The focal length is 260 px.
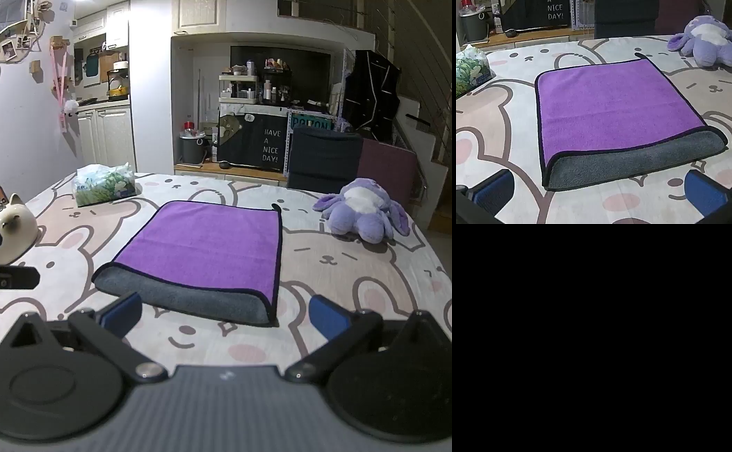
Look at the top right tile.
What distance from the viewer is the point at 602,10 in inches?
51.27

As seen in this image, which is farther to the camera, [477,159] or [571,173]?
[477,159]

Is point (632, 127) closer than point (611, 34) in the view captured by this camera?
Yes

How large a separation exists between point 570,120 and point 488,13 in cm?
216.4

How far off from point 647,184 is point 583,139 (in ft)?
0.43

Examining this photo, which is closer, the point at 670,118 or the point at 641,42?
the point at 670,118

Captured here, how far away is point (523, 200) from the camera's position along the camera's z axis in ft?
1.10

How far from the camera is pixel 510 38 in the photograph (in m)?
2.17

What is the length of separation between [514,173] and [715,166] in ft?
1.03

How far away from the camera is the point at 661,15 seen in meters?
1.98

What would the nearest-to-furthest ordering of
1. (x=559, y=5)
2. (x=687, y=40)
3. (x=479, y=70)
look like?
1. (x=479, y=70)
2. (x=687, y=40)
3. (x=559, y=5)

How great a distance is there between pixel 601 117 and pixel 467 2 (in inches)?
86.58

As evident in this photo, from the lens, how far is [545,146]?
41.1cm

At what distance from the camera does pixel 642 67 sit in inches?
24.51

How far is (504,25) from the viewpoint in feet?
7.06

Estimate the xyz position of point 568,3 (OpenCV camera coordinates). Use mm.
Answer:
(-224, -955, 2131)

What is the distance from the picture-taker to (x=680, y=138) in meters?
0.41

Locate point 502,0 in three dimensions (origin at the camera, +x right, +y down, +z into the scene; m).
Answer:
(-0.798, -0.972, 2.007)

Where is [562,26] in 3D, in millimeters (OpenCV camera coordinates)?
(-289, -775, 2251)

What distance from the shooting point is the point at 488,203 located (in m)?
0.11

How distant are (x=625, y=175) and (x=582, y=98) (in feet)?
0.67

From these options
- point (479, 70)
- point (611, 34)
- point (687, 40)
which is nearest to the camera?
point (479, 70)

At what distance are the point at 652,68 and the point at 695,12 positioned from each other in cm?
178.6
